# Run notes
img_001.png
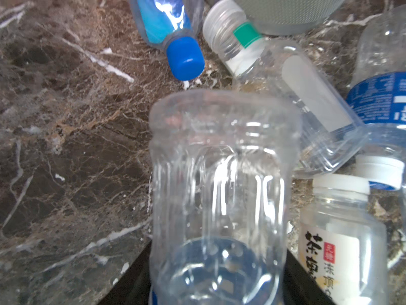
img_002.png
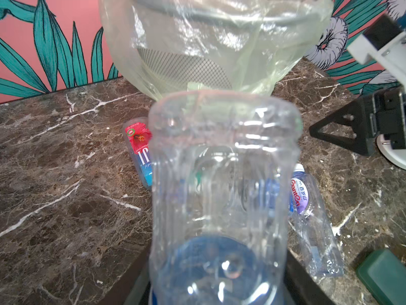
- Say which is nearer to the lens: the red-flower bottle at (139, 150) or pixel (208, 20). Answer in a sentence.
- In the comparison between the red-flower bottle at (139, 150) and pixel (208, 20), the closer to the camera is pixel (208, 20).
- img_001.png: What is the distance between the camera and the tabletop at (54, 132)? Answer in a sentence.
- The tabletop at (54, 132) lies at roughly 172 mm from the camera.
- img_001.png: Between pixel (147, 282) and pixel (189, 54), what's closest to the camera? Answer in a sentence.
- Of the two, pixel (147, 282) and pixel (189, 54), the one nearest the camera is pixel (147, 282).
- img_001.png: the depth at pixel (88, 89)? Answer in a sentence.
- The z-distance from the camera to pixel (88, 89) is 179 mm.
